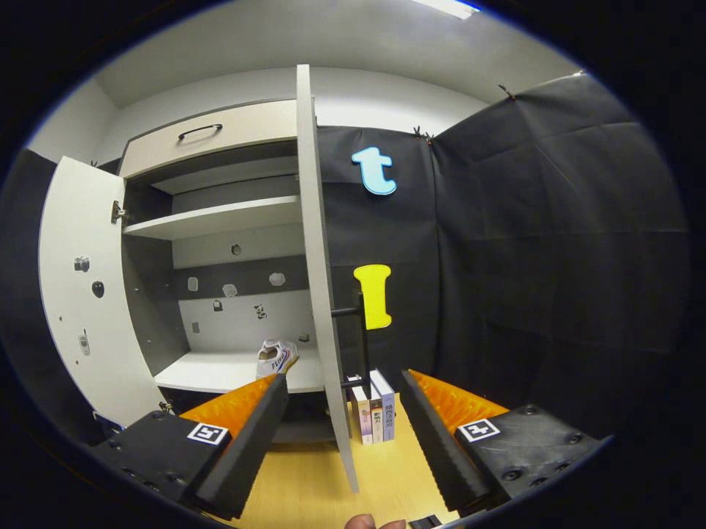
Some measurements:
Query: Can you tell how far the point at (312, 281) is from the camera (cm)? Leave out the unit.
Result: 19.2
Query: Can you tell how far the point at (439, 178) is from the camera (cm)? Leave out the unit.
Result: 110.4
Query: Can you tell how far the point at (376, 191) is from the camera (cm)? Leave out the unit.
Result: 102.2
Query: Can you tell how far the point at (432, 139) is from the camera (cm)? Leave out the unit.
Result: 109.9
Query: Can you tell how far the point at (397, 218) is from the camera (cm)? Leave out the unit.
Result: 107.1
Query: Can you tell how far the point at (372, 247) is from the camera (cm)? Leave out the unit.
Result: 104.0
